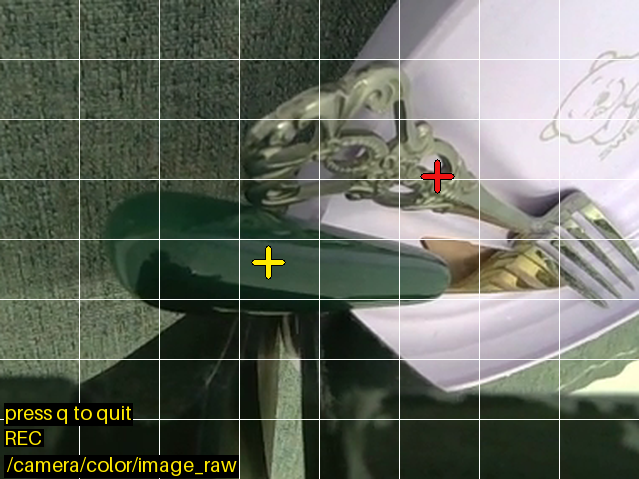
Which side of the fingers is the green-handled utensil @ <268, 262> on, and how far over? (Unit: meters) left by 0.001
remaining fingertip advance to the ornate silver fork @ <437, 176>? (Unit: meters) 0.008
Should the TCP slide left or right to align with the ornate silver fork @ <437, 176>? right
